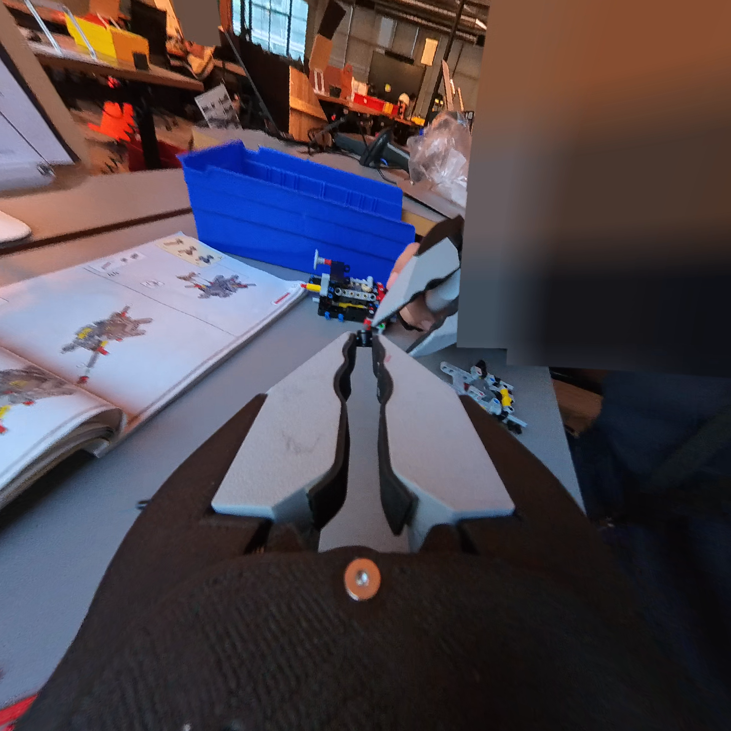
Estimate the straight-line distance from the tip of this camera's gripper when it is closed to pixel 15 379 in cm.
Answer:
19.9

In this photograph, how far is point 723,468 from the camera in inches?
9.37

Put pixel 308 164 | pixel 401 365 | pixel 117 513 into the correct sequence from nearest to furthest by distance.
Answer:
pixel 401 365 → pixel 117 513 → pixel 308 164

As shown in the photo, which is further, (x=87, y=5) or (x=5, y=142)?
(x=87, y=5)

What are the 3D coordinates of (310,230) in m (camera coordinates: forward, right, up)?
(0.391, -0.070, 0.172)

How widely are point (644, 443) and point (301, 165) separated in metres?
0.596

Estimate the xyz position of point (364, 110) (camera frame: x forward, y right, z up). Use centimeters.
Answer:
(369.6, -1.6, 307.2)

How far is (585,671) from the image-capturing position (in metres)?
0.041

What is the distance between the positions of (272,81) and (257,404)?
100.0cm

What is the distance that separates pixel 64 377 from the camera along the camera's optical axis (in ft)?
0.708

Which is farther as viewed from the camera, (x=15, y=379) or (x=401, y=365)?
(x=15, y=379)

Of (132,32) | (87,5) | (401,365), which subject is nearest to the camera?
(401,365)

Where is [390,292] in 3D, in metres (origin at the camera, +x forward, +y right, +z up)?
(0.218, 0.017, 0.052)

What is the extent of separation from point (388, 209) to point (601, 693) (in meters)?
0.610

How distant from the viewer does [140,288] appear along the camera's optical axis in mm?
310

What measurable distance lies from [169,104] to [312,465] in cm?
261.2

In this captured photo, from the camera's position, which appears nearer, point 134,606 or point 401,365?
point 134,606

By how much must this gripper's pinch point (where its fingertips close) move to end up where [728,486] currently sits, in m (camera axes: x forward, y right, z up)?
(0.080, 0.275, -0.106)

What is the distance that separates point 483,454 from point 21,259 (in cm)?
45.0

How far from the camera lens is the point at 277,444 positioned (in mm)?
79

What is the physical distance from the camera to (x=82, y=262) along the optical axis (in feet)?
1.060

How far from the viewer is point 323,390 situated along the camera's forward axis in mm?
96

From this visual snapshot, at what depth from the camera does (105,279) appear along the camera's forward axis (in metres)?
0.306

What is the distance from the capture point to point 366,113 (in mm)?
4084

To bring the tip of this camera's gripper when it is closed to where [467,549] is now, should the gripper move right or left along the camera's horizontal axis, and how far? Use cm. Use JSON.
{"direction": "right", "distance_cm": 2.0}

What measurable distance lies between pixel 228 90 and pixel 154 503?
14.208 ft

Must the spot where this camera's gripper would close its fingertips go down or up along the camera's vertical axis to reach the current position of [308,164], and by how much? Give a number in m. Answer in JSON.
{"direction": "up", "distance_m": 0.322}
